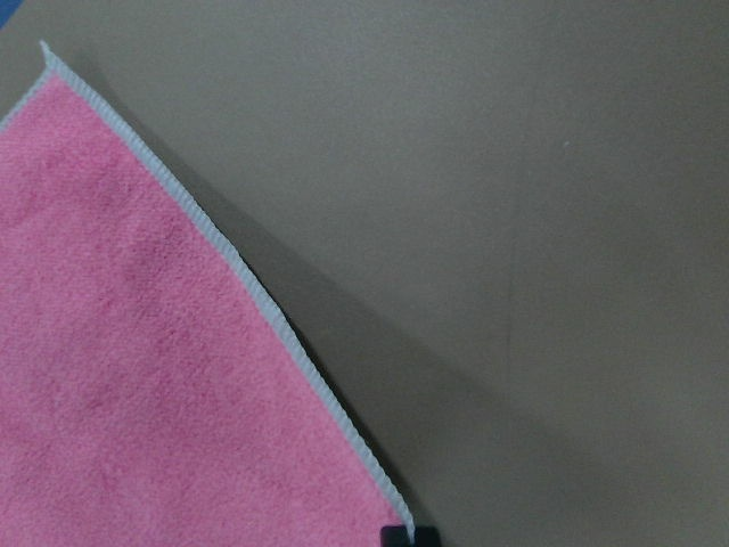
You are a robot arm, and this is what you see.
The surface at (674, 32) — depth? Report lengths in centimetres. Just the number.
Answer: 16.9
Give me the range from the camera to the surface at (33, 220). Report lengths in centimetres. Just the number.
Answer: 21.6
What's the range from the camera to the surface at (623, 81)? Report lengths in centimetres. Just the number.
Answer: 17.2
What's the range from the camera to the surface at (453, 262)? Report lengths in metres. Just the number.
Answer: 0.185
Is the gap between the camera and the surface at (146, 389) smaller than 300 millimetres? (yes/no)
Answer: yes
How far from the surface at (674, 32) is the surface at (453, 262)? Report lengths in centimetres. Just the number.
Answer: 10.2
